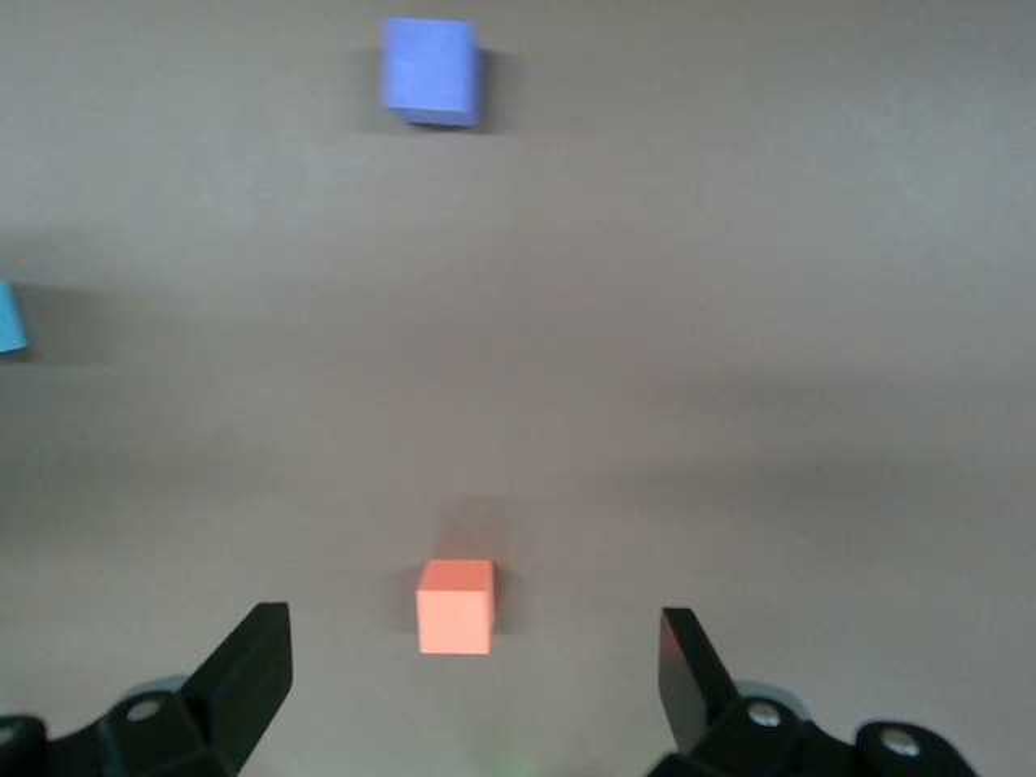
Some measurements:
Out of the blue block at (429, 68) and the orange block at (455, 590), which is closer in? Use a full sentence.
In the depth comparison of the blue block at (429, 68) and the orange block at (455, 590), the closer one is the blue block.
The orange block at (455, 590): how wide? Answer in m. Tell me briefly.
The width of the orange block at (455, 590) is 0.067 metres.
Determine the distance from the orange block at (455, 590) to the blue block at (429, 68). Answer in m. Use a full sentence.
The blue block at (429, 68) lies at a distance from the orange block at (455, 590) of about 0.420 metres.
